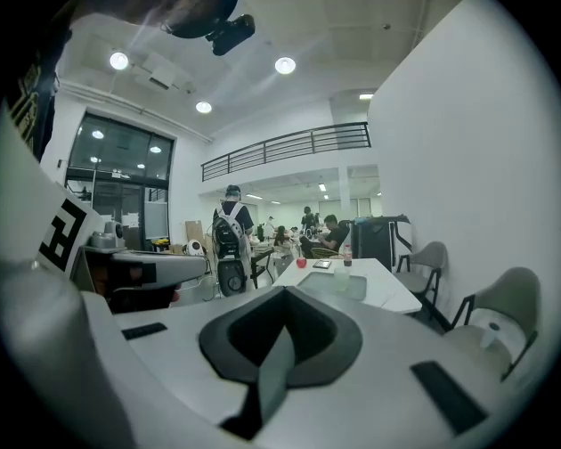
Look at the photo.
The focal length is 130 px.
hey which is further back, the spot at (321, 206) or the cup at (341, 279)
The spot at (321, 206).
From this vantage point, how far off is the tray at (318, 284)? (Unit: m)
0.7 m.
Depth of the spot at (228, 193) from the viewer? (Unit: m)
1.5 m.
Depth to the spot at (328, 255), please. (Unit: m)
1.7 m.
